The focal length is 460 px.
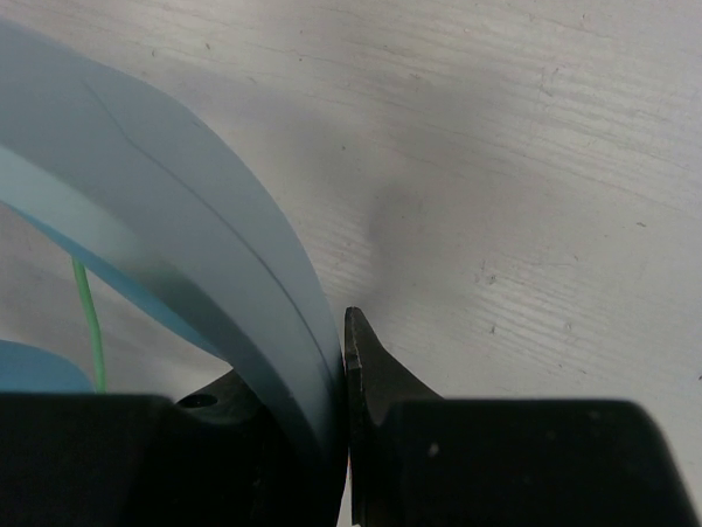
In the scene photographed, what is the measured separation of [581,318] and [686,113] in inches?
3.21

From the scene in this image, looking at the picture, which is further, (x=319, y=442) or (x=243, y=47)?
(x=243, y=47)

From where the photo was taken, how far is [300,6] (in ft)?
0.559

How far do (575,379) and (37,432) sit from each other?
0.202 metres

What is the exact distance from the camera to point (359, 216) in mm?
191

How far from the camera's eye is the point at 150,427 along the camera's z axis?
0.109ft

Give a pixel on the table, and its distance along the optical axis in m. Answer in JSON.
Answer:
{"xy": [539, 155], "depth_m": 0.168}

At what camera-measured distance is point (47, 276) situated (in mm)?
239

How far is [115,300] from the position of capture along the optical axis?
23.3 cm

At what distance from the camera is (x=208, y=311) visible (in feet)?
0.210

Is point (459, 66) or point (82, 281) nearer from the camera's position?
point (459, 66)

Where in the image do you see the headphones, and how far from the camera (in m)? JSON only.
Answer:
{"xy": [199, 237], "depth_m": 0.065}

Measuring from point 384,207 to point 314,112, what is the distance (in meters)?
0.047

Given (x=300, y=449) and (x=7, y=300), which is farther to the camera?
(x=7, y=300)

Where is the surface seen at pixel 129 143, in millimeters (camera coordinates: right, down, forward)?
(-31, -17, 64)

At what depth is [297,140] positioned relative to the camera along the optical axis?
0.612 ft

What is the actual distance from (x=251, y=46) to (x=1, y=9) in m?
0.116

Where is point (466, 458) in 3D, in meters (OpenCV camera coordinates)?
(0.008, 0.014, 0.032)

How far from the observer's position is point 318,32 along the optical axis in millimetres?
172
